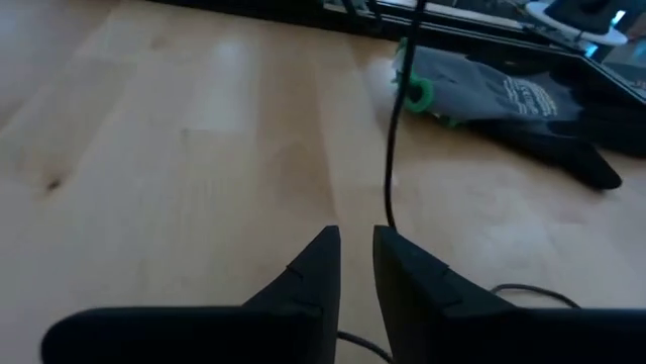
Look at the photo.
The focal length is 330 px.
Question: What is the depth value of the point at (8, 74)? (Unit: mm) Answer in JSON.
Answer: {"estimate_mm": 200}

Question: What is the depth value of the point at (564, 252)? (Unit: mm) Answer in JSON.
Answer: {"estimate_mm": 188}

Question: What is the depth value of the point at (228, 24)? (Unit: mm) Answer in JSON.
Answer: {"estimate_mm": 312}

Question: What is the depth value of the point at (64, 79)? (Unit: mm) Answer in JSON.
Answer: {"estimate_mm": 208}

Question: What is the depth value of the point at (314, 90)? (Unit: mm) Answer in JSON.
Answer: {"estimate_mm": 258}

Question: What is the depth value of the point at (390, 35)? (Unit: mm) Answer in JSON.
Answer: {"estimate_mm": 362}

